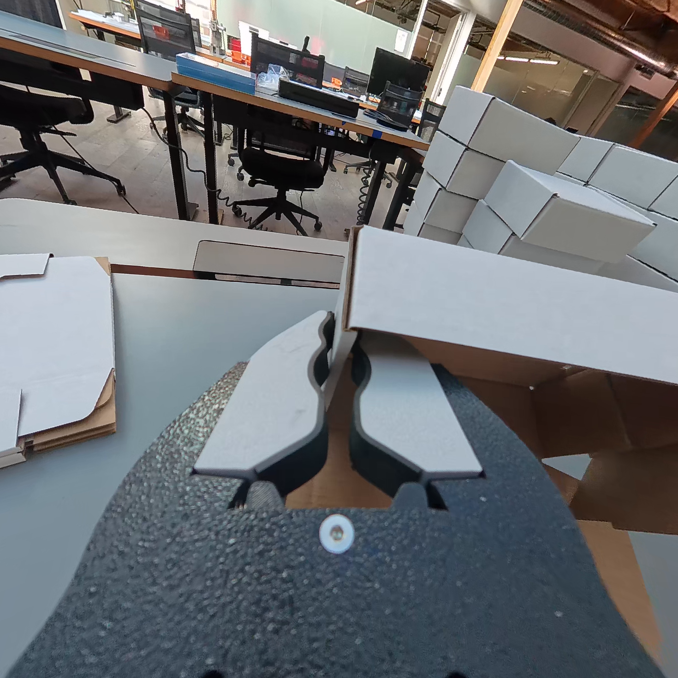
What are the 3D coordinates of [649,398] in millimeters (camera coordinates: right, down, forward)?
(181, 34, 166)

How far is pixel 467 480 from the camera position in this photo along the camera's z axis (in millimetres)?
61

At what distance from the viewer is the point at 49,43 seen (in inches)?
43.22

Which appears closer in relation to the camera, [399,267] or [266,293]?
[399,267]

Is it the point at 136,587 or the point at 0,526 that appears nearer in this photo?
the point at 136,587

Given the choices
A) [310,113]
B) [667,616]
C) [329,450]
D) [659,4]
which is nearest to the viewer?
[329,450]

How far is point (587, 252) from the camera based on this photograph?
35.2 centimetres

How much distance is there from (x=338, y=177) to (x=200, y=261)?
3690mm

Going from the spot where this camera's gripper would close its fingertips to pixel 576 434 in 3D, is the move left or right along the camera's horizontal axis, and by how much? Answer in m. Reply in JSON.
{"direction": "right", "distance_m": 0.157}

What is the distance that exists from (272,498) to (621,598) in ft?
0.875

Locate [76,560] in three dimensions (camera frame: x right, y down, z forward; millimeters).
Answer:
(-160, 135, 173)

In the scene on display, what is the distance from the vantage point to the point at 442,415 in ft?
0.248

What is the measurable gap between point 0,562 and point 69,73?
1.870 m

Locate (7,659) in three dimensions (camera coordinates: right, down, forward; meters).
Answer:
(-0.167, 0.161, 0.143)

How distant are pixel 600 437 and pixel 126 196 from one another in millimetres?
2630

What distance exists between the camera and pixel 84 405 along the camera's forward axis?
0.723 feet

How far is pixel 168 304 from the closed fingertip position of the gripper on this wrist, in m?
0.292

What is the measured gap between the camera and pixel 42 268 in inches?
12.20

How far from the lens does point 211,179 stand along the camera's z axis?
5.548 feet

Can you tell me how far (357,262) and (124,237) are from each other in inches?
18.61

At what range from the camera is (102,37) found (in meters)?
2.838

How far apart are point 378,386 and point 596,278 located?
0.094m

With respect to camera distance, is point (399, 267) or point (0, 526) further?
point (0, 526)

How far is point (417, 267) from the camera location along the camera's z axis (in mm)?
100

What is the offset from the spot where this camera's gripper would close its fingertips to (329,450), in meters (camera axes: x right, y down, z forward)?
(-0.005, 0.075, 0.021)

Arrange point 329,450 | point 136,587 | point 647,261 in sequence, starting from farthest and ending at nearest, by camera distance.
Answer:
1. point 647,261
2. point 329,450
3. point 136,587

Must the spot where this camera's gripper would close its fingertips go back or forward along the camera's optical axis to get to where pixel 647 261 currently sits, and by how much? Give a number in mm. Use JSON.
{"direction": "forward", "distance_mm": 235}
